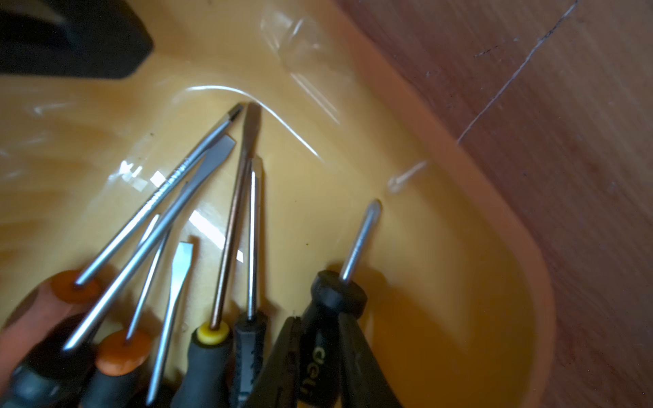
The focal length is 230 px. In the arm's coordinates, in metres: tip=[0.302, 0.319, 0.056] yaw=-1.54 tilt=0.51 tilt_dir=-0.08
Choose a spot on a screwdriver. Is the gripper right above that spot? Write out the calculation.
Screwdriver: at (250, 325)
Going straight down, the gripper lands at: (321, 323)
Error right in the picture ~ -0.035 m
Error up in the picture ~ -0.008 m
Picture right, in the arm's axes = (cos(yaw), sin(yaw)) = (cos(-1.54), sin(-1.54)) = (0.031, -1.000)
Picture up, in the arm's axes = (-sin(yaw), cos(yaw)) = (1.000, 0.031)
Move = error right * picture right + error up * picture up = -0.035 * (0.031, -1.000) + (-0.008) * (1.000, 0.031) = (-0.009, 0.035) m
New position = tip + move = (0.302, 0.319) + (-0.009, 0.035) = (0.293, 0.354) m
Distance to move = sqrt((-0.009)**2 + 0.035**2) = 0.036 m
Lined up (within 0.02 m)? 0.036 >= 0.02, so no
